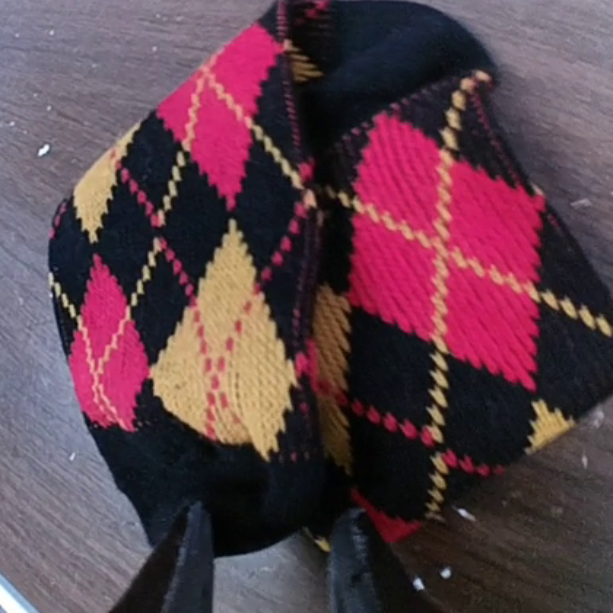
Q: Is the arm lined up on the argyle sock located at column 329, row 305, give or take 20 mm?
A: nope
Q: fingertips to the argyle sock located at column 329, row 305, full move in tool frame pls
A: 11 mm to the right / 42 mm up / 18 mm forward
